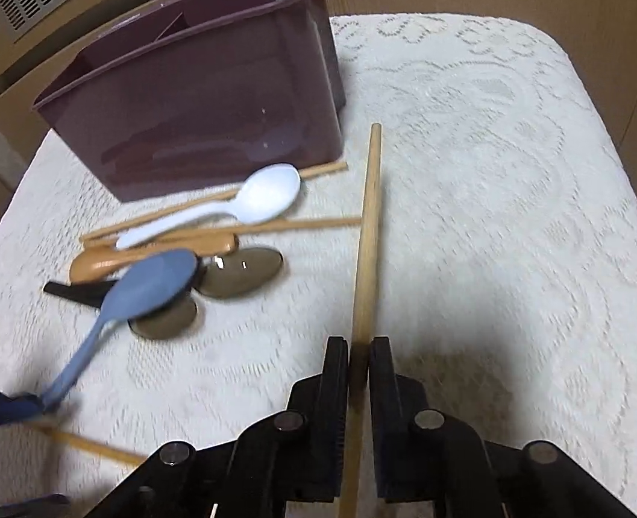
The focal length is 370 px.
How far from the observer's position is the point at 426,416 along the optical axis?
78 mm

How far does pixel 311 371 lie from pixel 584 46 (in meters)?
0.36

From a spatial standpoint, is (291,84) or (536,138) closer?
(291,84)

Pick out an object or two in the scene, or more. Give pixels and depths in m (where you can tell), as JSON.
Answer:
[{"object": "white spoon", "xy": [264, 195], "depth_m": 0.199}, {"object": "tan utensil", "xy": [119, 260], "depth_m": 0.215}, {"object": "blue spoon", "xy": [149, 285], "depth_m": 0.182}, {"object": "dark purple utensil holder", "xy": [216, 96], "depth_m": 0.166}, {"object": "lace-covered table", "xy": [511, 216]}, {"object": "wooden chopstick", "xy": [368, 228]}]

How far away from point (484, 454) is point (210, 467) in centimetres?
5.9

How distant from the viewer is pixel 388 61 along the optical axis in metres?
0.25

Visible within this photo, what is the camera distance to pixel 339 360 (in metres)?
0.10

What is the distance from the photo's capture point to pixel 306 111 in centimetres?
17.6

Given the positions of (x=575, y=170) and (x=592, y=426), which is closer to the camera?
(x=592, y=426)

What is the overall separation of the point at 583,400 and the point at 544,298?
0.161 feet

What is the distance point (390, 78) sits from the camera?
0.777 feet

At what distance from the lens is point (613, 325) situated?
12.4 cm

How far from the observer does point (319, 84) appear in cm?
16.7

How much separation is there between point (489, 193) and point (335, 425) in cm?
14.6

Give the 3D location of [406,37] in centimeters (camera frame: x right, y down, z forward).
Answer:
(6.7, -17.8, 25.5)

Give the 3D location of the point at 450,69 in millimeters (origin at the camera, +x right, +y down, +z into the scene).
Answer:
(91, -135, 228)

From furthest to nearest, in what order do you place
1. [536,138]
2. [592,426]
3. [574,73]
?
[574,73] → [536,138] → [592,426]

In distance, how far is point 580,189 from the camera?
160mm
